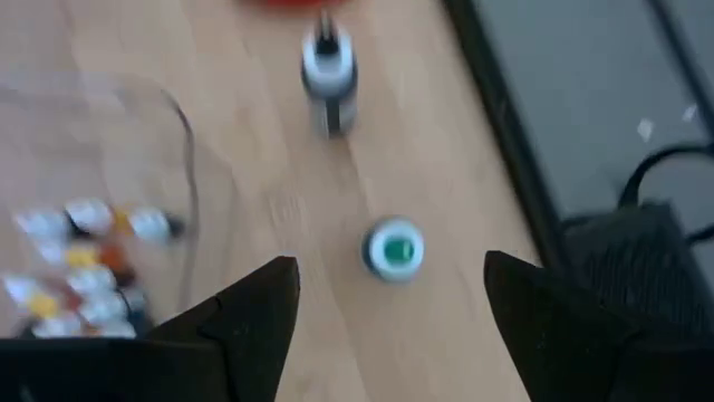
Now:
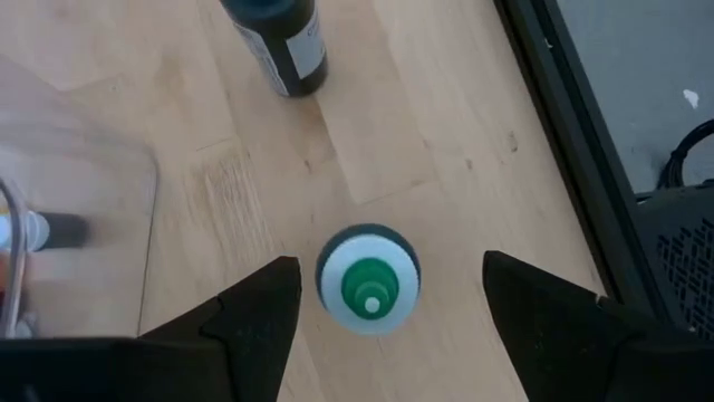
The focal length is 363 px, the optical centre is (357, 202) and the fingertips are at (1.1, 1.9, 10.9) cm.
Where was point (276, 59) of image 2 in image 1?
[328, 113]
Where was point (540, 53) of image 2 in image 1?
[500, 113]
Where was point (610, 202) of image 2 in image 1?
[548, 222]
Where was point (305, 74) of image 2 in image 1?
[342, 123]
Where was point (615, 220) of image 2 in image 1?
[551, 234]
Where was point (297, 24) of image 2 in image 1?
[348, 89]
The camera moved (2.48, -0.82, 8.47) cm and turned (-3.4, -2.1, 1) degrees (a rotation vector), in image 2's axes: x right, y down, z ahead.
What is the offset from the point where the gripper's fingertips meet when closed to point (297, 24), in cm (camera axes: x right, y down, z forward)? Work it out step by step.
Same point in image 1: (348, 89)
Lens distortion: small
Without the rotation = (348, 89) rotated by (3.4, 2.1, -1) degrees = (359, 65)
Disparity in x = 359 − 297 = 62 px
Pixels from centre = 359 − 357 = 2 px
Depth = (focal length × move right − pixels from centre × move ahead) ÷ disparity = (363 × 2.48 − 2 × 8.47) ÷ 62 = (900.24 − 16.94) ÷ 62 = 883.3 ÷ 62 = 14.2 cm
Right of the camera = (x − centre x) × depth ÷ focal length = (297 − 357) × 14.2 ÷ 363 = -2.3 cm
Down from the camera = (y − centre y) × depth ÷ focal length = (24 − 202) × 14.2 ÷ 363 = -7.0 cm
Offset = (right, down, depth) − fingertips = (-2.3, -7.0, 14.2) − (1.1, 1.9, 10.9) = (-3.4, -8.9, 3.3) cm
Between the fingers? no
